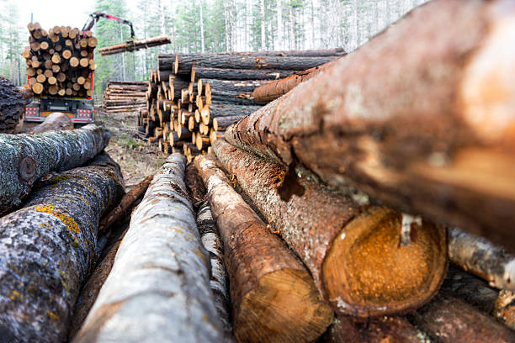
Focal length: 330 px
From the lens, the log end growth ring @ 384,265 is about 82 cm away.
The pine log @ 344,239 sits 78 cm from the camera.
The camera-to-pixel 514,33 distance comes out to 41 cm.
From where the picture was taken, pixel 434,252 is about 82 cm away.
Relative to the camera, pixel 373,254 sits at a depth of 81 cm.
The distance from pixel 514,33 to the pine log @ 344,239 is 51 cm.
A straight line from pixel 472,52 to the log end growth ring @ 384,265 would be 55 cm long.
